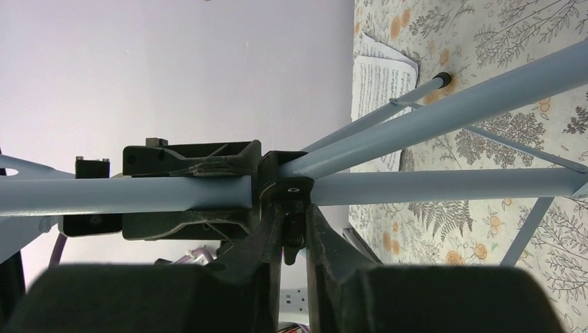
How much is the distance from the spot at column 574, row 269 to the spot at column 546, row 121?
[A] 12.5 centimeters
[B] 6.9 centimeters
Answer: A
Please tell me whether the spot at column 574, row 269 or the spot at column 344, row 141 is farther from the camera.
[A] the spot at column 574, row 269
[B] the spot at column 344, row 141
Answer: A
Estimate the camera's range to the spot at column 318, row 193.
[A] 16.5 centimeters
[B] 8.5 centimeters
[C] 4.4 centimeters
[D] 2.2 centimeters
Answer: A
